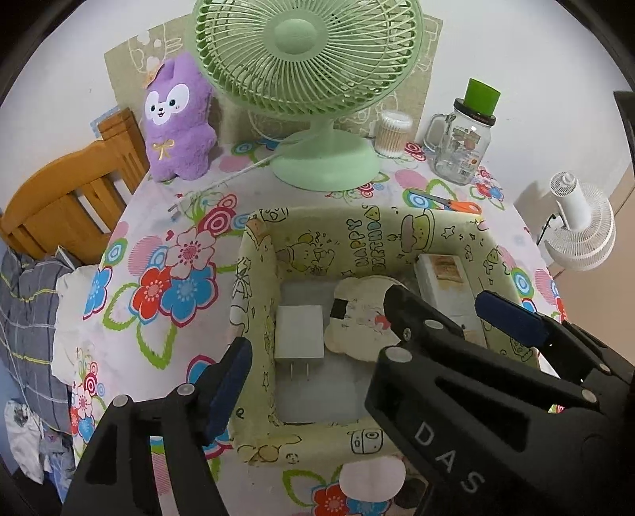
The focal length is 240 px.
Input: What depth does the camera see the spot at pixel (137, 391) at in cm?
Output: 17.6 cm
Input: What depth does the camera see the spot at pixel (143, 245) at in cm?
Output: 26.8 cm
Input: What depth does the camera see the spot at pixel (528, 282) at in cm?
Output: 25.5 cm
Input: What depth does the camera see the spot at pixel (360, 483) at in cm?
Output: 13.9 cm
Input: What depth does the camera see the spot at pixel (284, 411) at in cm?
Output: 17.8 cm
